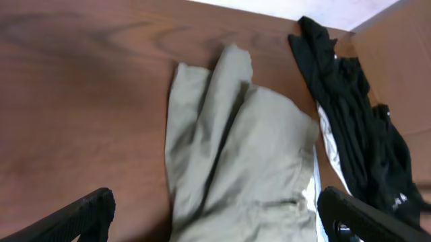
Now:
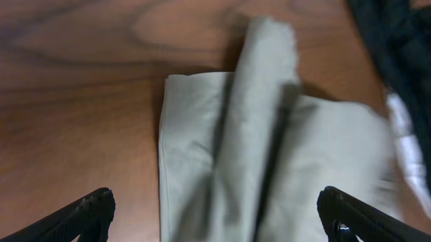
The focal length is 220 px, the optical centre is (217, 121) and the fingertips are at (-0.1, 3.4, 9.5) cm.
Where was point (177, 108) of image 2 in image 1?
[181, 82]
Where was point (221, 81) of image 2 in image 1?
[206, 74]
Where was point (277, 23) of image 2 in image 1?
[241, 49]
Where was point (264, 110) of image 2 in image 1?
[228, 90]
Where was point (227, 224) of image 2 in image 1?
[202, 141]
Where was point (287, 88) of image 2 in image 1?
[244, 84]
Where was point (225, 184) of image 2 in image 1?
[203, 123]
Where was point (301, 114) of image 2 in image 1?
[248, 94]
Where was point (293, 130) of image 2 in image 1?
[243, 103]
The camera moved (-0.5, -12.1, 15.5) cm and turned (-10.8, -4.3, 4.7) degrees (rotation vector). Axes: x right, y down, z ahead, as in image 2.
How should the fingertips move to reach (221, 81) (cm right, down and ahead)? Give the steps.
In image 1: (206, 74)
Lens distortion: small
Without the rotation = (206, 74) rotated by (10.8, 4.3, -4.7) degrees = (217, 29)
Shift in y = 29 - 81 = -52 px
Pixels from centre = 29 - 121 = -92 px
Depth = (focal length * move down - pixels from centre * move ahead) / shift = (220 * (-12.1) - (-92) * 15.5) / (-52) = (-2662 - (-1426)) / (-52) = -1236 / (-52) = 23.8 cm
Right of the camera = (x - centre x) * depth / focal length = (221 - 217) * 23.8 / 220 = 0.4 cm
Down from the camera = (y - centre y) * depth / focal length = (81 - 121) * 23.8 / 220 = -4.3 cm
Offset = (right, down, depth) - fingertips = (0.4, -4.3, 23.8) - (-0.1, 3.4, 9.5) = (0.5, -7.7, 14.3) cm
Between the fingers? no
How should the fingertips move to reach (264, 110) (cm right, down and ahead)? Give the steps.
In image 1: (228, 90)
Lens distortion: small
Without the rotation = (228, 90) rotated by (10.8, 4.3, -4.7) degrees = (241, 44)
Shift in y = 44 - 110 = -66 px
Pixels from centre = 44 - 121 = -77 px
Depth = (focal length * move down - pixels from centre * move ahead) / shift = (220 * (-12.1) - (-77) * 15.5) / (-66) = (-2662 - (-1193.5)) / (-66) = -1468.5 / (-66) = 22.2 cm
Right of the camera = (x - centre x) * depth / focal length = (264 - 217) * 22.2 / 220 = 4.7 cm
Down from the camera = (y - centre y) * depth / focal length = (110 - 121) * 22.2 / 220 = -1.1 cm
Offset = (right, down, depth) - fingertips = (4.7, -1.1, 22.2) - (-0.1, 3.4, 9.5) = (4.8, -4.5, 12.7) cm
Between the fingers? no
